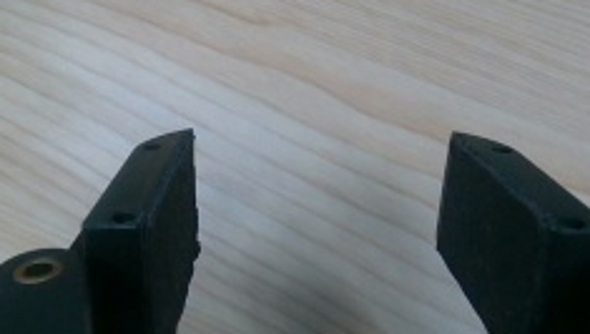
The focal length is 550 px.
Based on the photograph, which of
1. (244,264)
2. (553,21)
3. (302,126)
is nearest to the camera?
(244,264)

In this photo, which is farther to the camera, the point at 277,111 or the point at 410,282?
the point at 277,111

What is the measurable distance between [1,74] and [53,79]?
16 millimetres

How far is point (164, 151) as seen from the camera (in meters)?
0.09

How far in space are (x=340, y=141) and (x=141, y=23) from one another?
0.244 feet

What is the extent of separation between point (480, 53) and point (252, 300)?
0.10 m

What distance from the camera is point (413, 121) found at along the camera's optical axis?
160 mm

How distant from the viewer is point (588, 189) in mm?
153

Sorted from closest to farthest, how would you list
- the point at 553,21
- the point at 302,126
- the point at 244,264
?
the point at 244,264, the point at 302,126, the point at 553,21

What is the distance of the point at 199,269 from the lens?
0.13 m

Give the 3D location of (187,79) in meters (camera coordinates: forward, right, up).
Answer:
(0.162, -0.033, 0.026)

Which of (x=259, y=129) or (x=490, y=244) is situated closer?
(x=490, y=244)

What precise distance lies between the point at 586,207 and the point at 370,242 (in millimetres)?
71

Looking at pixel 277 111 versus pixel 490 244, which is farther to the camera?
pixel 277 111

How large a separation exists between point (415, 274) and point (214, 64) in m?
0.08

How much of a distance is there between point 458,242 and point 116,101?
10.6cm

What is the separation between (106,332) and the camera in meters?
0.07

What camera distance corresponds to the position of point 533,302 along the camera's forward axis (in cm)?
7.3

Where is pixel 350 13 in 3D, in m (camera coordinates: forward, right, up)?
(0.179, 0.018, 0.050)

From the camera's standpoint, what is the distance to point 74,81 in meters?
0.16

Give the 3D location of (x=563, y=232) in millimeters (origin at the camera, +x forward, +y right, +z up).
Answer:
(69, 33, -8)

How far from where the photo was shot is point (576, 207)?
74 mm

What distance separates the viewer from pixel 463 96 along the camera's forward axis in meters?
0.17
